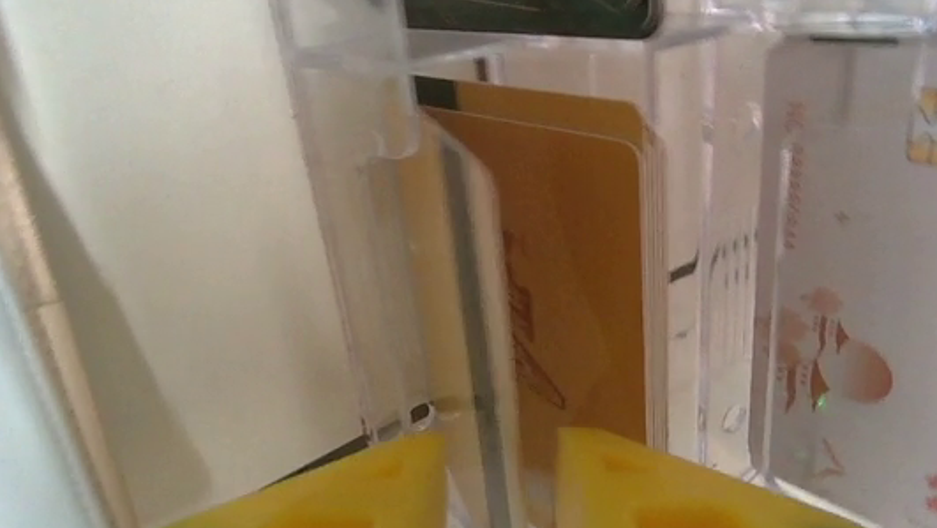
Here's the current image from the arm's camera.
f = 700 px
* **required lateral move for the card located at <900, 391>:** Right
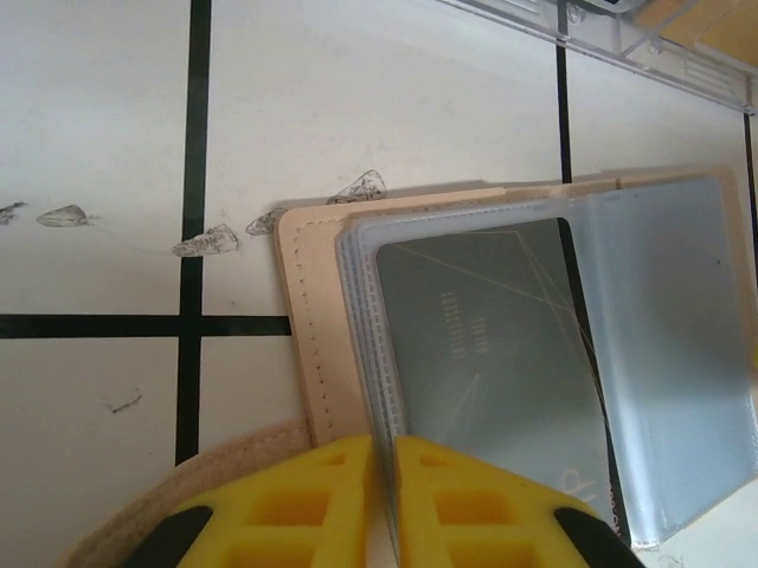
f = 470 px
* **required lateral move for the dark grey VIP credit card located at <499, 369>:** Right
